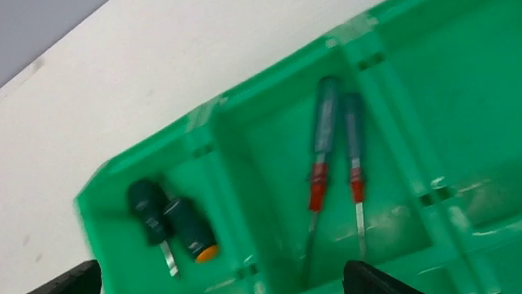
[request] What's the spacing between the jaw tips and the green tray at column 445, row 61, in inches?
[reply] Around 10.0 in, I'd say.
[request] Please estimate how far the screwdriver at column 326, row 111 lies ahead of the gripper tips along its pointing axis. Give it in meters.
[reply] 0.176 m along the approach axis.
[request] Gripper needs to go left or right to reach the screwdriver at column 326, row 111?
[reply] I'd say right.
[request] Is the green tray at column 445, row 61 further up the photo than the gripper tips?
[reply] Yes.
